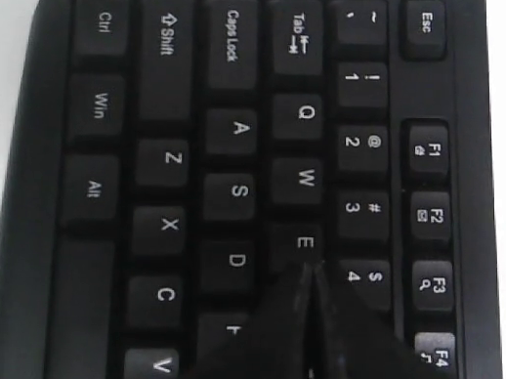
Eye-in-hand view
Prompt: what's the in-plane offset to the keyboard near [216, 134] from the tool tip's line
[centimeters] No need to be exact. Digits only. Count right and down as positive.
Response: [-3, -4]

